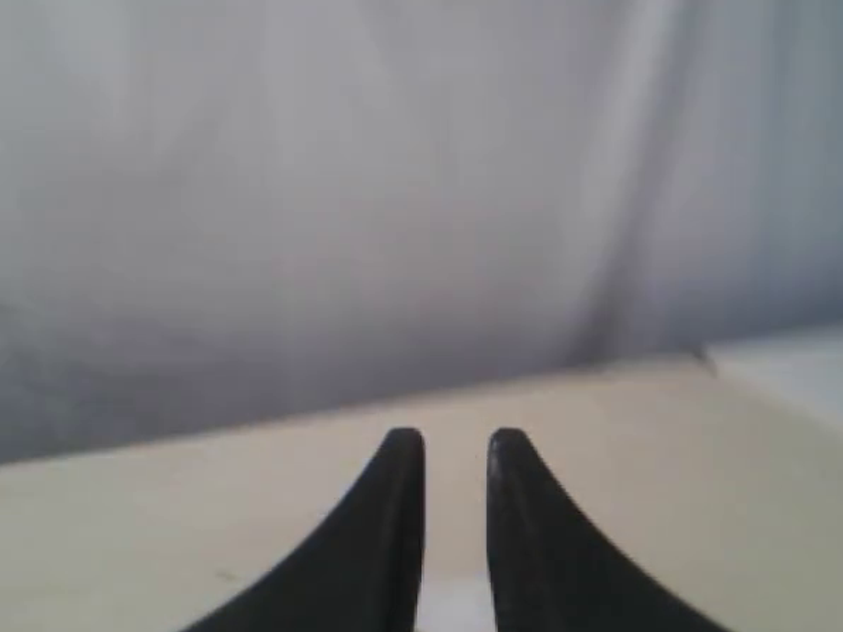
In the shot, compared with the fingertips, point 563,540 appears lower.
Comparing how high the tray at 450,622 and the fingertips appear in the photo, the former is lower.
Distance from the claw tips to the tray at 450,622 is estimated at 0.42 metres.
